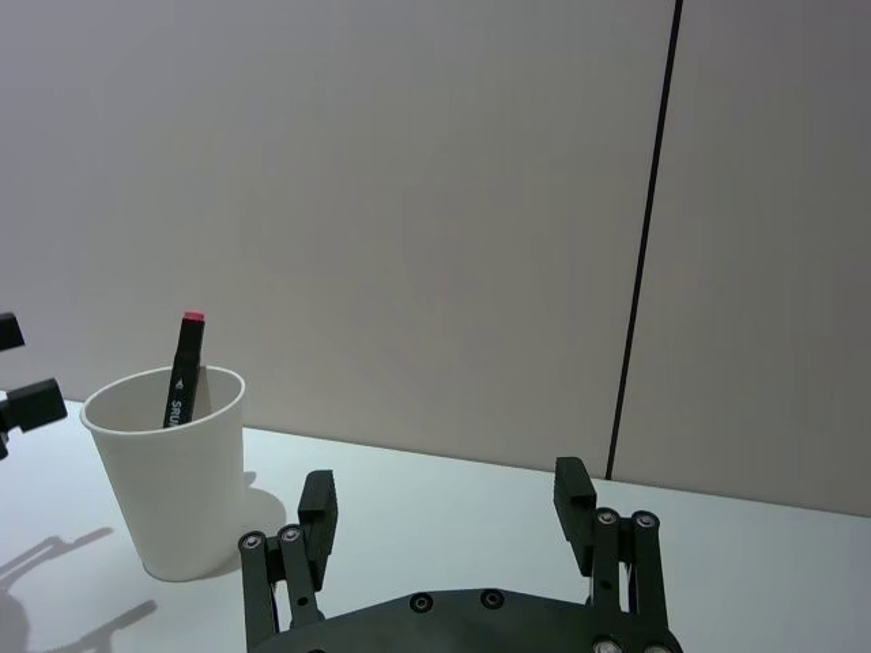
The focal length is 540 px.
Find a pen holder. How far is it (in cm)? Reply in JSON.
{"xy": [170, 497], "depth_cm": 30.2}
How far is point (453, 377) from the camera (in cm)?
43.0
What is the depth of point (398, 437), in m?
0.464
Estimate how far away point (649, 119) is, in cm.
33.1
